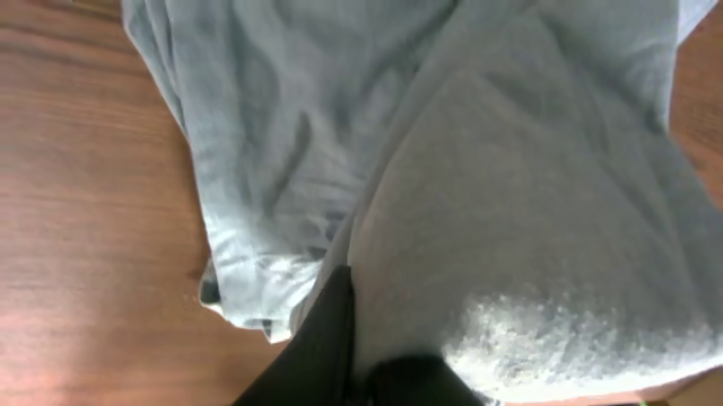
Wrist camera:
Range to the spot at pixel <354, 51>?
13.8 cm
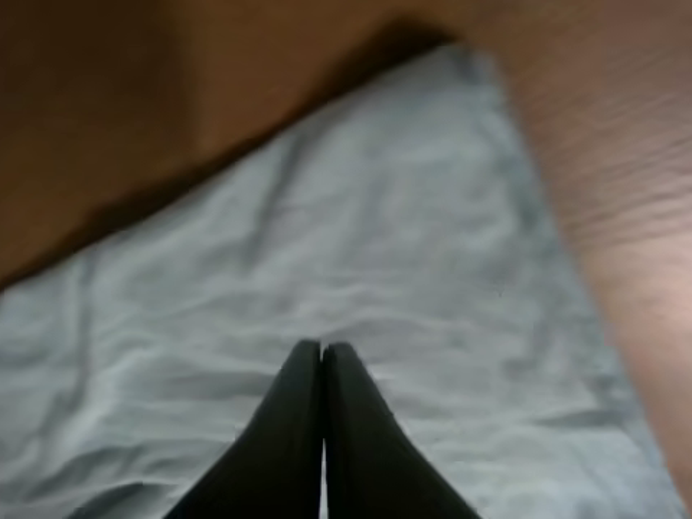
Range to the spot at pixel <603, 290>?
15.8 cm
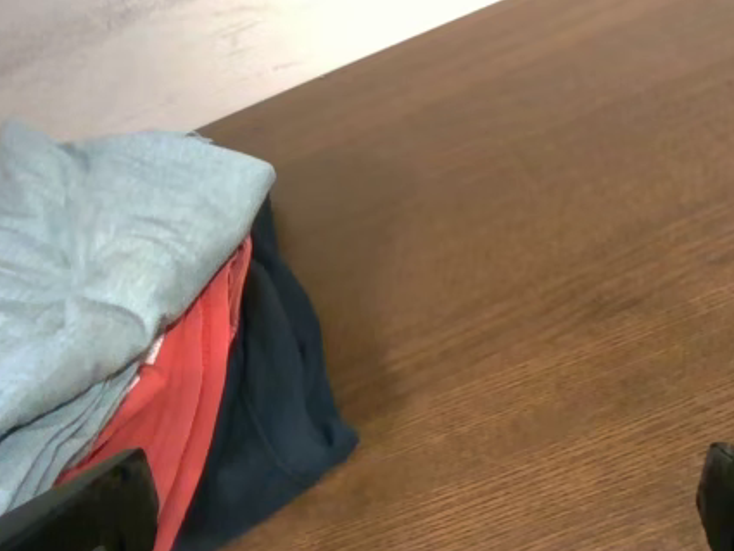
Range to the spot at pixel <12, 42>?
55.0 cm
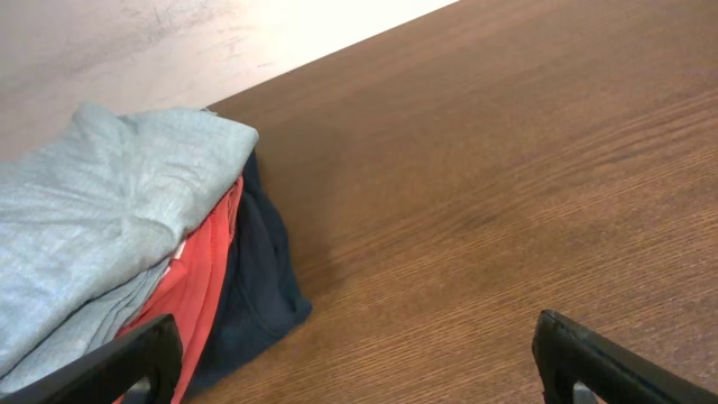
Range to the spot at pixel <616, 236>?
23.6 cm
